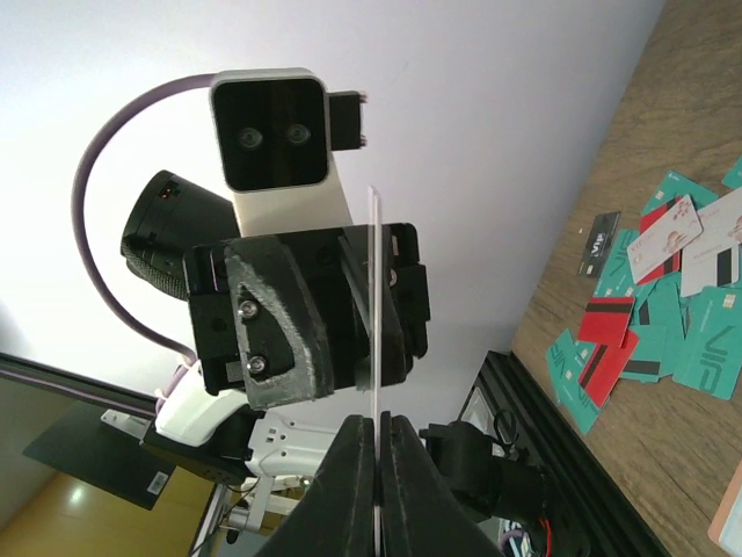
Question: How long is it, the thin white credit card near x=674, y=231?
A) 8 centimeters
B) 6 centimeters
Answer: A

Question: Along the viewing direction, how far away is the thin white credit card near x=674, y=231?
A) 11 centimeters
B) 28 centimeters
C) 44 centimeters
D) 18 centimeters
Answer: C

